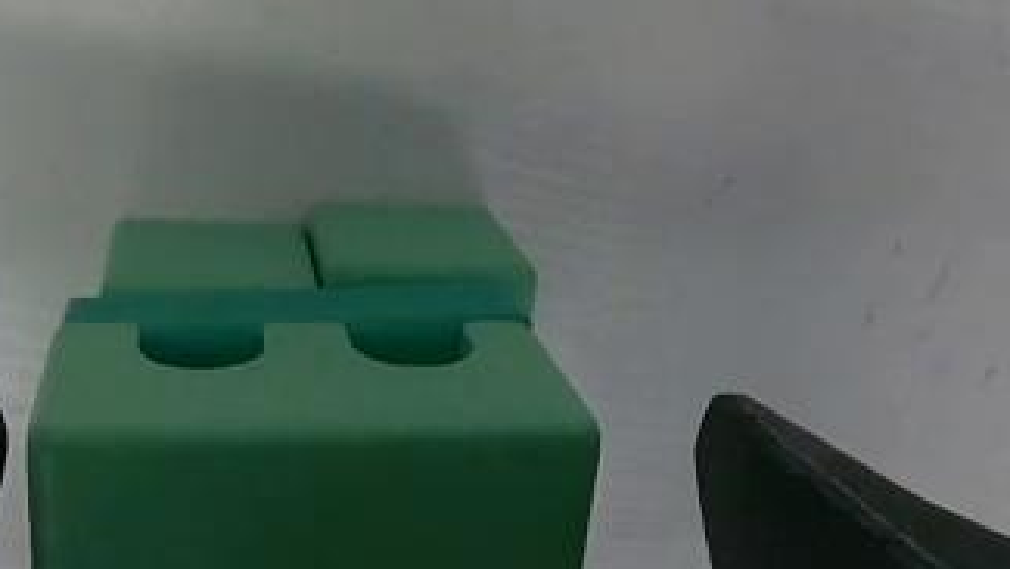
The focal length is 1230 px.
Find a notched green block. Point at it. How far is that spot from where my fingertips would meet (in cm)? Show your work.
Where the fingertips would meet: at (343, 421), depth ≈ 14.9 cm
Notched green block: at (318, 505), depth ≈ 12.6 cm
Ahead = object depth − fingertip depth = 12.6 − 14.9 = -2.3 cm
Right of the fingertips ≈ -0.2 cm
Down from the fingertips ≈ 0.6 cm
Total distance = √(ahead² + right² + down²) = √((-2.3)² + (-0.2)² + 0.6²) = 2.4 cm
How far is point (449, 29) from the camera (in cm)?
18.8
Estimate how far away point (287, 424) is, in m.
0.125
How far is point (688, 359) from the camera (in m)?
0.213
